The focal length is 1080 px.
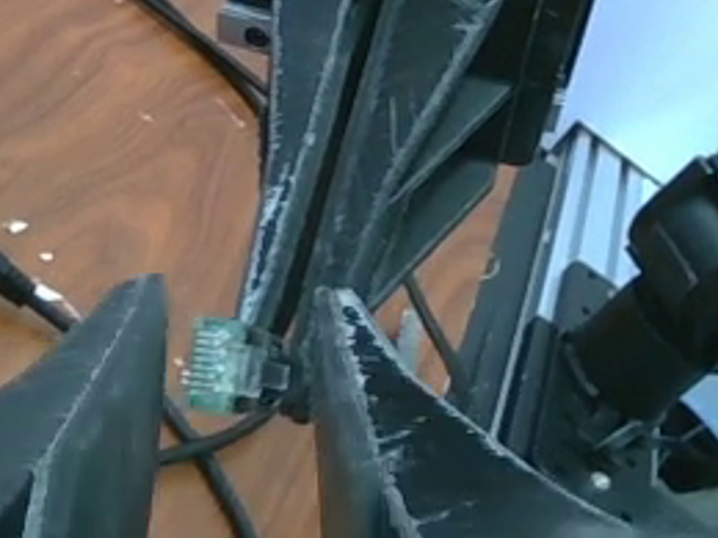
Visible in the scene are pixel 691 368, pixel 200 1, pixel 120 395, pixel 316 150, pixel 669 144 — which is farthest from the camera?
pixel 669 144

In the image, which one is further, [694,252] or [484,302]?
[484,302]

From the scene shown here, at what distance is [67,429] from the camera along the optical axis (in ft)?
0.30

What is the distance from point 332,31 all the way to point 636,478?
449 mm

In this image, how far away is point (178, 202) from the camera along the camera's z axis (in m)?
0.53

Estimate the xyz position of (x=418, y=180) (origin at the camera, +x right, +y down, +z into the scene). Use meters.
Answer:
(0.011, -0.016, 0.197)

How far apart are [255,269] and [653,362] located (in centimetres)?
42.8

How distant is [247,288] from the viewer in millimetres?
185

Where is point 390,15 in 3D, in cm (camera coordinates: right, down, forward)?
(0.5, -4.4, 18.2)

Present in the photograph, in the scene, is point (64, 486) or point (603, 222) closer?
point (64, 486)

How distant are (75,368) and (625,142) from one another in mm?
802

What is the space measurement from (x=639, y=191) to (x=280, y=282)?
2.324 ft

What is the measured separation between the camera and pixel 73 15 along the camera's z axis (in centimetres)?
57.9

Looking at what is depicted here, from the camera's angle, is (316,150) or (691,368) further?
(691,368)

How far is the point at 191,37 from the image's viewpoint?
24.68 inches

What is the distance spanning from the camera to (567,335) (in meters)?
0.62

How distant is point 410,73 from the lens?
0.18 metres

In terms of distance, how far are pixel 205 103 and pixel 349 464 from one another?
525mm

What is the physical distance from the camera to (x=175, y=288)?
0.49m

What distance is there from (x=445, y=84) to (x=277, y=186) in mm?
33

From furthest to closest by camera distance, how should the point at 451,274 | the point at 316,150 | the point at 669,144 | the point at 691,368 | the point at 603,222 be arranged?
the point at 669,144, the point at 603,222, the point at 451,274, the point at 691,368, the point at 316,150

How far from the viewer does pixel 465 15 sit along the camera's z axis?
0.589ft

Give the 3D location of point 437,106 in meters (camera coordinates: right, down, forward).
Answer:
(0.013, -0.028, 0.183)
